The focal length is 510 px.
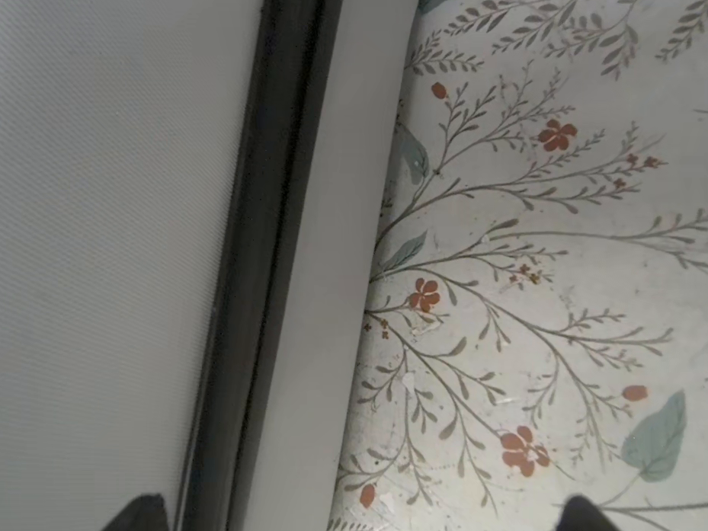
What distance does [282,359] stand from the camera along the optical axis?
0.178 metres

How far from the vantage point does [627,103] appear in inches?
8.14

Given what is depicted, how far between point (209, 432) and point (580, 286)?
0.151m

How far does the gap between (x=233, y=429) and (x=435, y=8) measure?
0.215 m

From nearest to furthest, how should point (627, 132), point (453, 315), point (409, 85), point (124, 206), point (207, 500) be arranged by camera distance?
point (124, 206), point (207, 500), point (627, 132), point (453, 315), point (409, 85)

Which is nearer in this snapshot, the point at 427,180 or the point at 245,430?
the point at 245,430

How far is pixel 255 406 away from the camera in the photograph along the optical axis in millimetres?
167

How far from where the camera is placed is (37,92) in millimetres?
97

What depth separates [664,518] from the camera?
0.188 meters

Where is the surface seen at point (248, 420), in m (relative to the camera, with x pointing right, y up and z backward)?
(-0.033, -0.046, -0.166)

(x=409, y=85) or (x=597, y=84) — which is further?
(x=409, y=85)

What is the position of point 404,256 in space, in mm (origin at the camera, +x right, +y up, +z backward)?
(25, 5, -256)

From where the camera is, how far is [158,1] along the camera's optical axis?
0.115m

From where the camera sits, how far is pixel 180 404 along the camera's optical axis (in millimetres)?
144

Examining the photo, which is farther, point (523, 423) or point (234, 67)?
point (523, 423)

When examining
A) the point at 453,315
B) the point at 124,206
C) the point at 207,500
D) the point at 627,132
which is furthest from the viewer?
the point at 453,315

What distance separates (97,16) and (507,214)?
0.582ft

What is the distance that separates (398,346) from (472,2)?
0.165 meters

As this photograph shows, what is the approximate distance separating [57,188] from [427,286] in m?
0.174

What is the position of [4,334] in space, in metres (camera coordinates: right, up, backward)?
(-0.068, -0.012, -0.102)

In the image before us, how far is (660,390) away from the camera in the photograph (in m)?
0.192

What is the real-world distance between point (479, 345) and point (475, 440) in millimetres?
38

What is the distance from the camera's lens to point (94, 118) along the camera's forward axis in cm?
10.9
